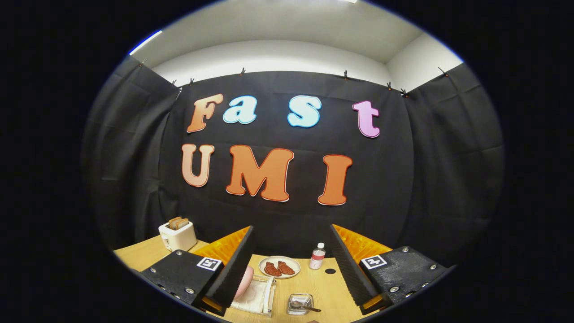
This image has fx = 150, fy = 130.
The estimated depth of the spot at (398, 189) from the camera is 0.71 metres.
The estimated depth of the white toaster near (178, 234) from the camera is 0.44 metres.
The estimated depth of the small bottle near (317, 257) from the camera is 0.52 metres.
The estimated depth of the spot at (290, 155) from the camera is 0.75 metres.
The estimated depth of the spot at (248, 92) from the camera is 0.84 metres.
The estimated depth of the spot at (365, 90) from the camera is 0.80 metres.
